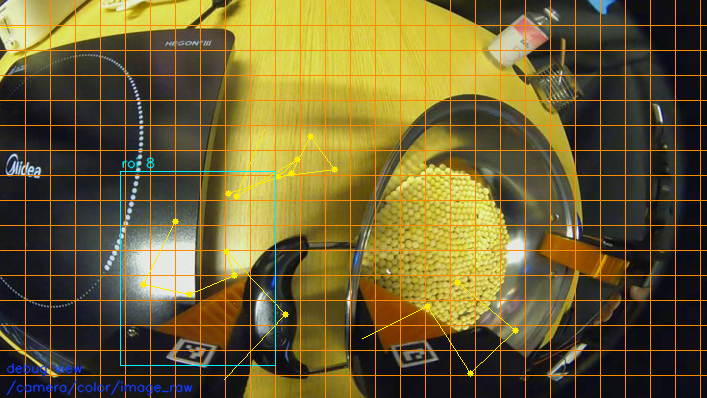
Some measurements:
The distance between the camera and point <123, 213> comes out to 7.9 cm.
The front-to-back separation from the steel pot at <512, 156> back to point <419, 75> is 4.4 cm.
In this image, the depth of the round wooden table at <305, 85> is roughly 18.0 cm.
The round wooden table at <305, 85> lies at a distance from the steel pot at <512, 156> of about 19.1 cm.
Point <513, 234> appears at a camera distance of 22.3 cm.
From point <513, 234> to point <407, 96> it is 18.8 cm.
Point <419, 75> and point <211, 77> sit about 21.2 cm from each other.
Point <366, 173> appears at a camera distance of 18.6 cm.
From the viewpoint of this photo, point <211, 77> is 10.6 cm away.
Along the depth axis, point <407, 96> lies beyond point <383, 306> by 10.7 cm.
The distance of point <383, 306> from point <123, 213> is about 13.2 cm.
